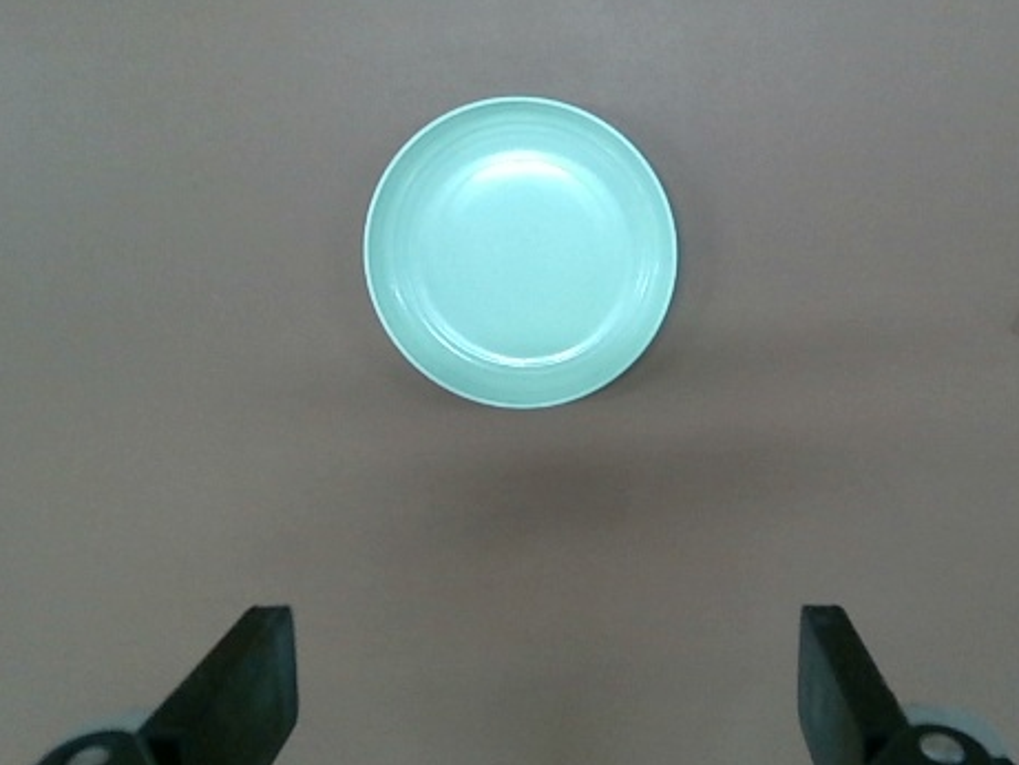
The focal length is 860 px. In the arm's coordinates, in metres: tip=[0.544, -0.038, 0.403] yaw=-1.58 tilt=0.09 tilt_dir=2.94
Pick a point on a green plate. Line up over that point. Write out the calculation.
Green plate: at (520, 226)
Where the gripper would land: (598, 286)
Offset right in the picture ≈ -0.049 m
Offset up in the picture ≈ 0.041 m
Picture right, in the arm's axes = (cos(yaw), sin(yaw)) = (cos(-1.58), sin(-1.58)) = (-0.009, -1.000)
Picture up, in the arm's axes = (-sin(yaw), cos(yaw)) = (1.000, -0.009)
Move = offset right * picture right + offset up * picture up = -0.049 * (-0.009, -1.000) + 0.041 * (1.000, -0.009) = (0.041, 0.049) m
New position = tip + move = (0.544, -0.038) + (0.041, 0.049) = (0.585, 0.011) m
Length of the move = sqrt(0.041^2 + 0.049^2) = 0.064 m
Already lined up (within 0.02 m)? 0.064 >= 0.02, so no
